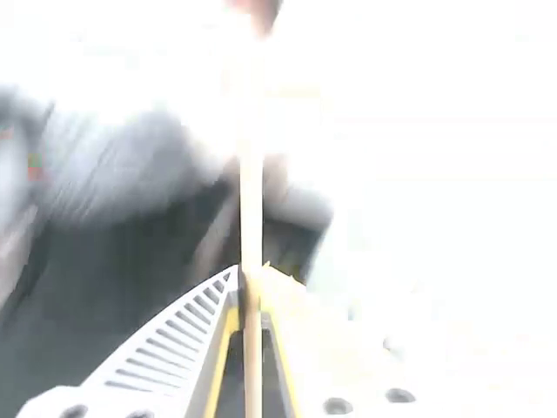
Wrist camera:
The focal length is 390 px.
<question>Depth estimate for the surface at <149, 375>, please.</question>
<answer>approx. 8.1 cm</answer>
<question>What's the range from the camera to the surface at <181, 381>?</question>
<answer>approx. 8.0 cm</answer>
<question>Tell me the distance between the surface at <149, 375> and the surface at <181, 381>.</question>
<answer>approx. 0.7 cm</answer>
